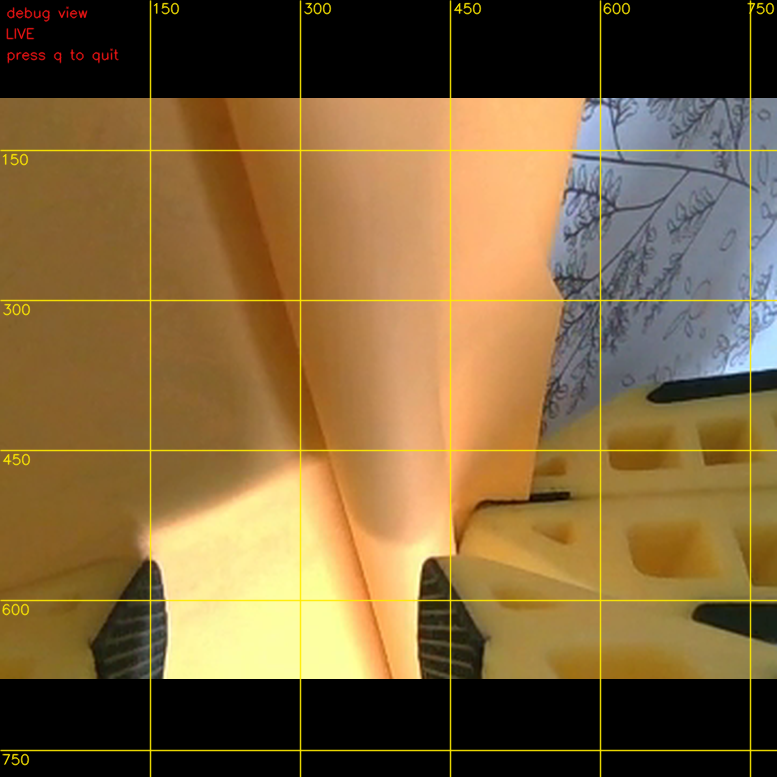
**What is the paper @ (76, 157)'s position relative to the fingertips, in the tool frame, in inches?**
left: 0.7, up: 2.0 and back: 0.0

